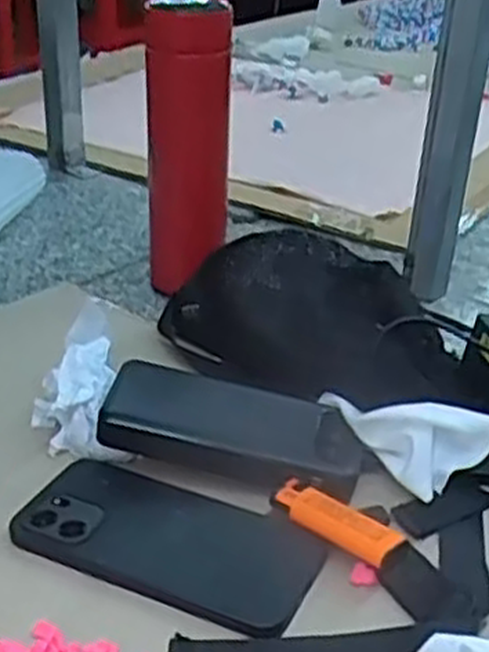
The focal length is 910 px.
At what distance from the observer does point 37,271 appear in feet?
2.662

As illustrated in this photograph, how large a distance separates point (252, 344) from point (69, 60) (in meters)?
0.493

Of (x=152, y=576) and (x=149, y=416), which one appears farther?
(x=149, y=416)

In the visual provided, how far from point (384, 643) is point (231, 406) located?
18.6 cm

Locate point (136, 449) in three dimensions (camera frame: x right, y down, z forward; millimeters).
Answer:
(-65, 74, 533)

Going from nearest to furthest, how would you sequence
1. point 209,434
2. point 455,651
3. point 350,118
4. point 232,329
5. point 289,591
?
point 455,651, point 289,591, point 209,434, point 232,329, point 350,118

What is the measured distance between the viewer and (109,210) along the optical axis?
37.75 inches

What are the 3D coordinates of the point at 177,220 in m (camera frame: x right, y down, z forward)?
(-0.056, -0.087, 0.772)

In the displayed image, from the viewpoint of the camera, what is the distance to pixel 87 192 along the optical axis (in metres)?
1.002

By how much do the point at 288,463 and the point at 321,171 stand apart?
806 millimetres

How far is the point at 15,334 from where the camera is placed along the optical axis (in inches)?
28.19

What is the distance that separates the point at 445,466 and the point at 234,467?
0.124 meters

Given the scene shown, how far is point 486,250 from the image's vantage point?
919 millimetres

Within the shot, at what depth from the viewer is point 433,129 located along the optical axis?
732 millimetres

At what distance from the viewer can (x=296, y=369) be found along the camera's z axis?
637 mm

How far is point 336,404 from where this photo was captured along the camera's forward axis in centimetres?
57.5

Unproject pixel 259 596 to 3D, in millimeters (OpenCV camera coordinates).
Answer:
(7, 136, 446)

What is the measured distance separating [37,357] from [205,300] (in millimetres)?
141

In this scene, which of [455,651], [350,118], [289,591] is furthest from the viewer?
[350,118]

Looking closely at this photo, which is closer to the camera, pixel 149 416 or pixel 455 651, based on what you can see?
pixel 455 651

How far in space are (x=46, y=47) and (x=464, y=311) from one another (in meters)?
0.555

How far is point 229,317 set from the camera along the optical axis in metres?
0.681
